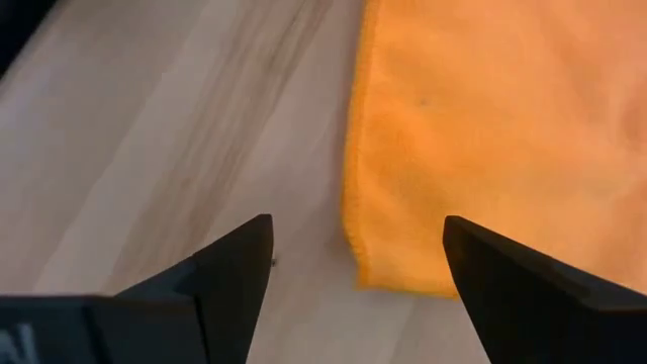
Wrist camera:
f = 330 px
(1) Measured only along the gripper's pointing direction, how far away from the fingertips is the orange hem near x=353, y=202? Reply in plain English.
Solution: To be level with the orange hem near x=353, y=202, the gripper must still advance 3.3 cm.
